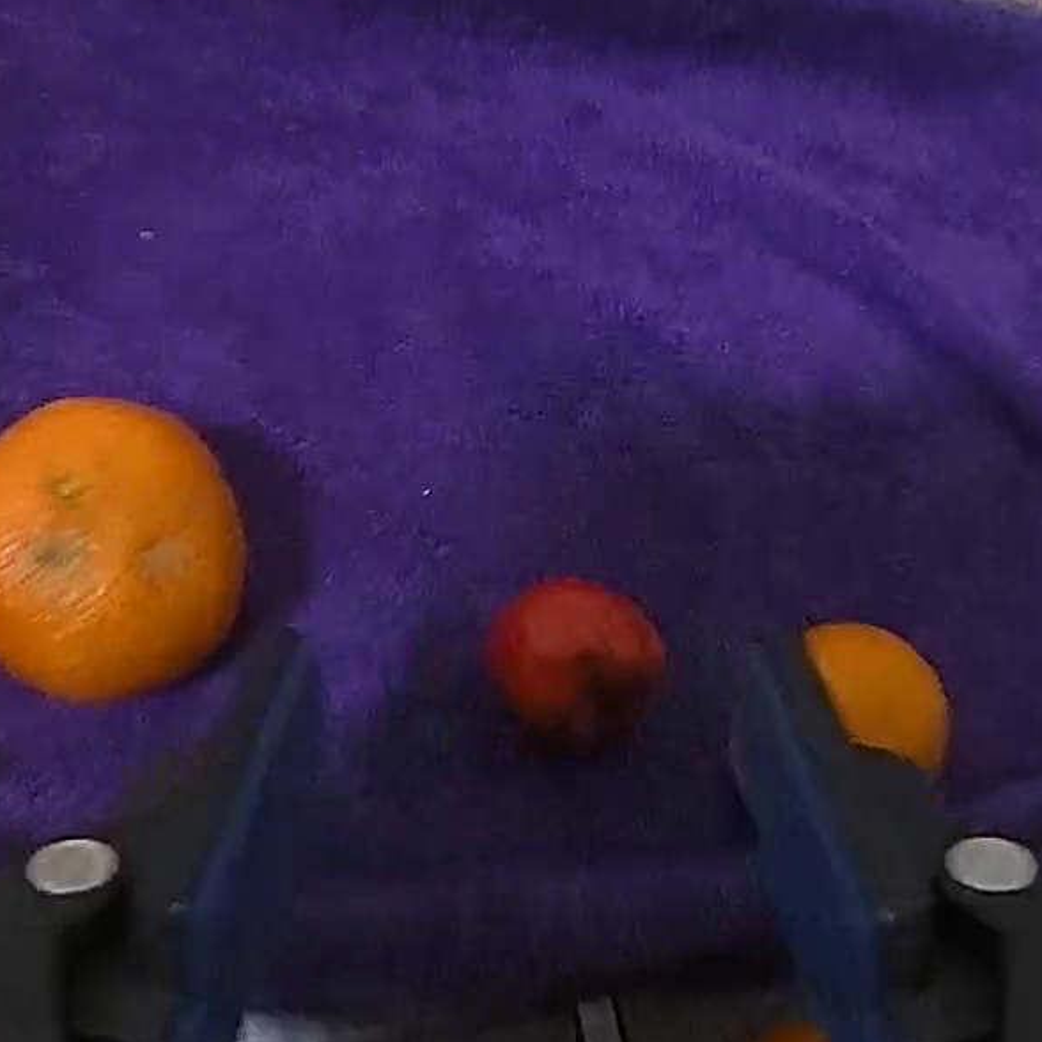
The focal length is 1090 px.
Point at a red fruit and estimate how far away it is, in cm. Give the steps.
Location: (571, 649)
Edges: (496, 616), (644, 704)
Size in the image = sqrt((644 - 496)**2 + (704 - 616)**2) = 172 px
Actual size ~ 2.4 cm
Depth = focal length * actual size / size in the image = 1090 * 2.4 / 172 = 15.2 cm
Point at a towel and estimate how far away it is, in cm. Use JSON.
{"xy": [759, 296], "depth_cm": 22.5}
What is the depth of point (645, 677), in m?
0.150
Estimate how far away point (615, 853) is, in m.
0.149
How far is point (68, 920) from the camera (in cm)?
6.7
